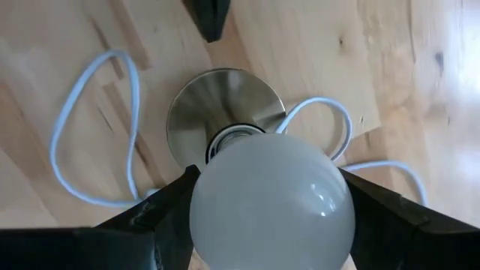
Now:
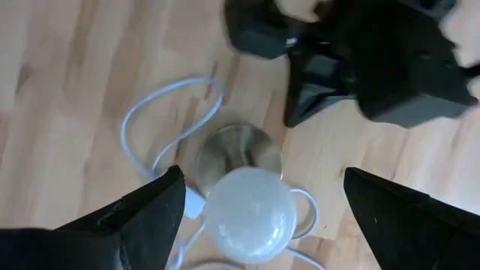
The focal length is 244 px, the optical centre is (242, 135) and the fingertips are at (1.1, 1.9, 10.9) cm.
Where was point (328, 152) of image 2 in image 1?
[306, 25]
